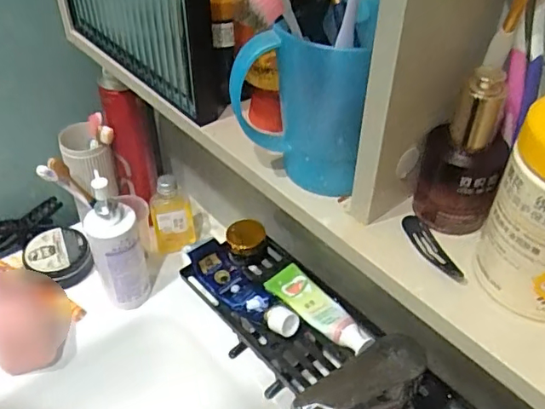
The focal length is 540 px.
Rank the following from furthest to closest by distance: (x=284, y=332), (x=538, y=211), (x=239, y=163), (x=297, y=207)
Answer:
(x=284, y=332) → (x=239, y=163) → (x=297, y=207) → (x=538, y=211)

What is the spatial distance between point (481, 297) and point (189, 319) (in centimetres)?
43.1

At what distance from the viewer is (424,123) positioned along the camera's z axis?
0.326m

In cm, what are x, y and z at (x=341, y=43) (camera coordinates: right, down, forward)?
(3.7, -8.7, 29.4)

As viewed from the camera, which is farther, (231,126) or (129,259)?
(129,259)

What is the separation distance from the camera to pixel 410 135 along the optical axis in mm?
324

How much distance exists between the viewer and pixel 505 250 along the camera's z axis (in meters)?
0.285

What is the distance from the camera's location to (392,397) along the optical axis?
0.444 metres

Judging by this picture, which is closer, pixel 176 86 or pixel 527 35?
pixel 527 35

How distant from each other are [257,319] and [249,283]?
2.37 inches

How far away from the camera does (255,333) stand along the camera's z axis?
55.3cm

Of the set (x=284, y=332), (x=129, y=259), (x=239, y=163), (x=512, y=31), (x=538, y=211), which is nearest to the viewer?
(x=538, y=211)

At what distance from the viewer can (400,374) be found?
431mm

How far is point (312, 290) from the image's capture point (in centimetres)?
58.0

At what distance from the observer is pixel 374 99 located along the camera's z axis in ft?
0.982

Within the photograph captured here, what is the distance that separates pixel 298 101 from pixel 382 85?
70 mm

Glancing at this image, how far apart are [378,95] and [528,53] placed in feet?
0.287

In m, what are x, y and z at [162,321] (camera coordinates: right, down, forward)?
(-0.135, 0.143, 0.664)

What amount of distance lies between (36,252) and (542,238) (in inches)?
24.40

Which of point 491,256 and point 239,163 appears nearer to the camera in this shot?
point 491,256

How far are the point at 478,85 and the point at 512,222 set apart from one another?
3.12 inches

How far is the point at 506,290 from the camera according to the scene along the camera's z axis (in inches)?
11.60

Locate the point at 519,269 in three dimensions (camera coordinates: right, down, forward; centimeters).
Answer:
(12.8, 3.4, 28.1)
